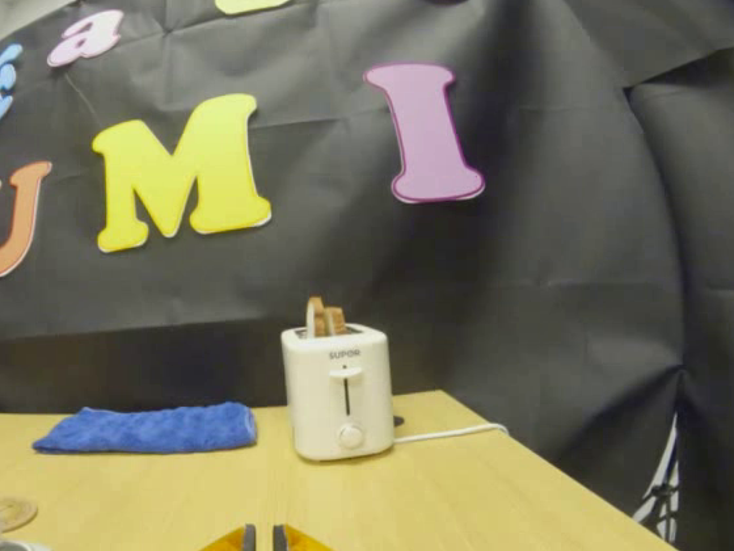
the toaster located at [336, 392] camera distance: 46 centimeters
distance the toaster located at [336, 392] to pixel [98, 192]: 66 centimeters
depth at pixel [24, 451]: 41 centimeters
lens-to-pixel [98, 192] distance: 71 centimeters
